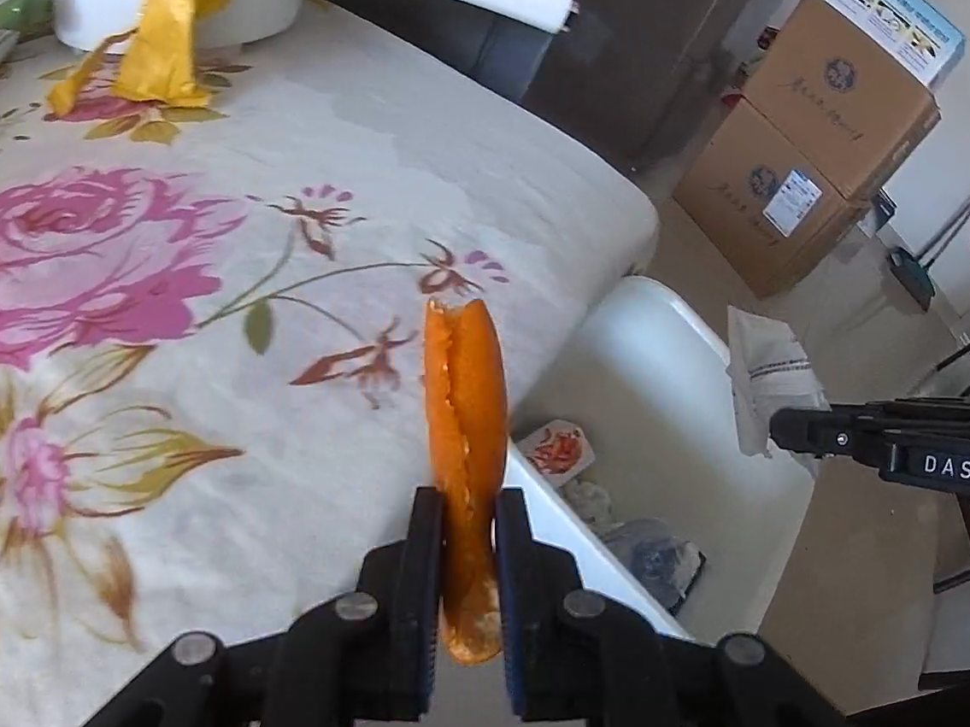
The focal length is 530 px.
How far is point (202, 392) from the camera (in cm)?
17.0
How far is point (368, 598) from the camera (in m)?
0.081
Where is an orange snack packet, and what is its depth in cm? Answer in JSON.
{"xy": [464, 372], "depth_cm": 12.9}
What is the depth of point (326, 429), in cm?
17.9
